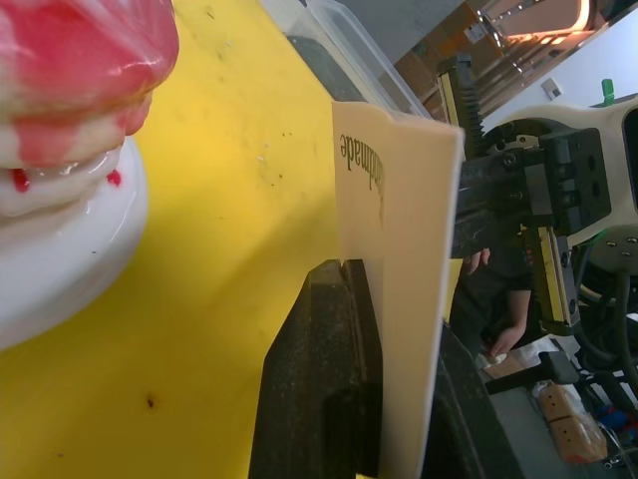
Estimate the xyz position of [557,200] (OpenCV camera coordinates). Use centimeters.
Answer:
(8.1, -1.4, 13.3)

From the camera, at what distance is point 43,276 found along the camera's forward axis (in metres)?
0.098

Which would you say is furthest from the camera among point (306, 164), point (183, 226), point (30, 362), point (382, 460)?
point (306, 164)

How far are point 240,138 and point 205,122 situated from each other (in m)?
0.022

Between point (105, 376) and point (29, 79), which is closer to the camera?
point (29, 79)

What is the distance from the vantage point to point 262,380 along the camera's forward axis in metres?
0.062

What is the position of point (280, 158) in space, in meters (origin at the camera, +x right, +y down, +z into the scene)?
(-0.024, -0.049, 0.237)

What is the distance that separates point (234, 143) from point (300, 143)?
0.067 metres

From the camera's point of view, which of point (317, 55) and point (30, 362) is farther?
point (317, 55)

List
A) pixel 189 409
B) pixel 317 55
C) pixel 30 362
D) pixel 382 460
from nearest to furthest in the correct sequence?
pixel 382 460
pixel 30 362
pixel 189 409
pixel 317 55

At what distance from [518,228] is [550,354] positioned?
0.984m

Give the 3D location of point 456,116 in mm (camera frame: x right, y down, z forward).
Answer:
(56, -51, 163)

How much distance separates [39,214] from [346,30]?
0.433 m

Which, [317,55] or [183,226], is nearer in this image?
[183,226]

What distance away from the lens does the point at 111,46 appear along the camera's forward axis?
77mm

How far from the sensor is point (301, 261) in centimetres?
19.8

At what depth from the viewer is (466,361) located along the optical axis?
63 mm

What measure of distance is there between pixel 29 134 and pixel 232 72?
0.643ft

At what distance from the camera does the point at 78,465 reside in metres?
0.091

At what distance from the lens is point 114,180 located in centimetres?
12.8

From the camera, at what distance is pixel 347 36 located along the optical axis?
0.450 metres

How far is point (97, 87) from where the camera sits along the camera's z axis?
0.253 feet

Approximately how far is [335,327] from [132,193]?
9.8cm
